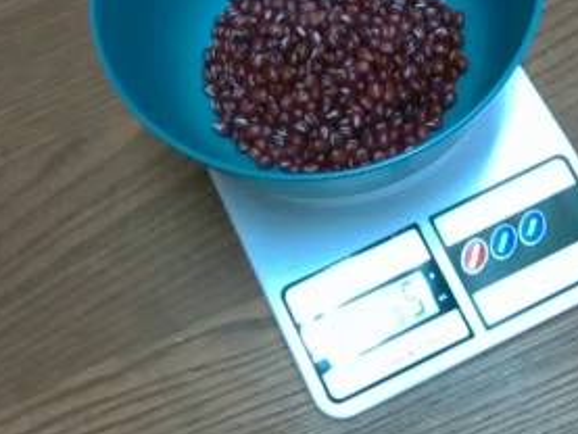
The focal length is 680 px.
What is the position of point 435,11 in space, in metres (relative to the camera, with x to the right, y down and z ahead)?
(0.064, -0.090, 0.297)

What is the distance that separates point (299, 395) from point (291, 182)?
11.5 centimetres

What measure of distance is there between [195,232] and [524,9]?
7.15 inches

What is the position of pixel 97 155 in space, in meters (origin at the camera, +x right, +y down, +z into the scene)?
(-0.097, -0.031, 0.362)

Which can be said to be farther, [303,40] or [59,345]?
[59,345]

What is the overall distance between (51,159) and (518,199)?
0.24 m

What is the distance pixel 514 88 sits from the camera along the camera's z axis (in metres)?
0.31

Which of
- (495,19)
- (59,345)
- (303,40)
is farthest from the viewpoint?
(59,345)

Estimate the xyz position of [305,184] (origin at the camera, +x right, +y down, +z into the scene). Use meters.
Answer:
(0.006, -0.011, 0.244)

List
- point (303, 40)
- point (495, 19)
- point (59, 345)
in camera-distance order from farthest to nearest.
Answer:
1. point (59, 345)
2. point (303, 40)
3. point (495, 19)

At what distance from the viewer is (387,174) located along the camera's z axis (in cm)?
24.2

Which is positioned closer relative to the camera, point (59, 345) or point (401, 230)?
point (401, 230)

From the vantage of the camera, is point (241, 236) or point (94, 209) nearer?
point (241, 236)

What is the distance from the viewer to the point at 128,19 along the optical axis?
0.912ft

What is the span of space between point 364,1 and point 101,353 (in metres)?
0.20

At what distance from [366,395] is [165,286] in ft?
0.36

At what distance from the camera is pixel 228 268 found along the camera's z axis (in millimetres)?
328

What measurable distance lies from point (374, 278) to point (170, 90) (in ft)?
0.39

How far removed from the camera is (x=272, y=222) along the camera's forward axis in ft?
1.01

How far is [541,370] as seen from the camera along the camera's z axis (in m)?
0.29

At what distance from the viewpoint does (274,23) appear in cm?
30.6

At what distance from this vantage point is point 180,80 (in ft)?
1.00

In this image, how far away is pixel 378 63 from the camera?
0.29m
